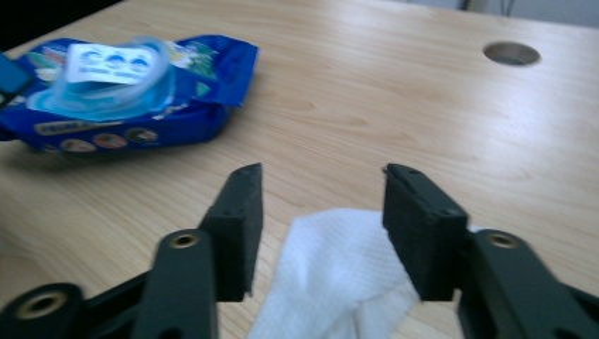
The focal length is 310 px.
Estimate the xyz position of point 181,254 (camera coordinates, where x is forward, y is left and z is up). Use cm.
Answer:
(6.4, 2.4, -1.8)

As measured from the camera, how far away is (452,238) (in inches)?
2.80

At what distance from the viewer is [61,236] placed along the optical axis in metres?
0.201

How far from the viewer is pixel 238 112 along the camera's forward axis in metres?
0.274

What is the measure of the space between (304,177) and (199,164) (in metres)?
0.082

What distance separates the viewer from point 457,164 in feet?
0.702

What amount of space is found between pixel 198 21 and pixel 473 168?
382 millimetres

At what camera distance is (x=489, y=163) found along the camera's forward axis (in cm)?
21.2

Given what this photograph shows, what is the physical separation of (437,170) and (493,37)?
0.704ft

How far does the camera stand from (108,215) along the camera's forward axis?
209mm

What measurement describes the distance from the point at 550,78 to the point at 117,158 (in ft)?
1.239

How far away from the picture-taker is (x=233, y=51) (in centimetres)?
28.8

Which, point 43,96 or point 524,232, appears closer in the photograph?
point 524,232

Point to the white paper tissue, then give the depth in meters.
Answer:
(335, 276), 0.167 meters

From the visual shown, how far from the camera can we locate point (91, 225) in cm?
20.5

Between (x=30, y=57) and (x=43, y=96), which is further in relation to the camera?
(x=30, y=57)

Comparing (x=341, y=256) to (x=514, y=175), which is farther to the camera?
(x=514, y=175)

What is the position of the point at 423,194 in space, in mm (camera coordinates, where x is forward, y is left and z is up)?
(80, -33, -6)
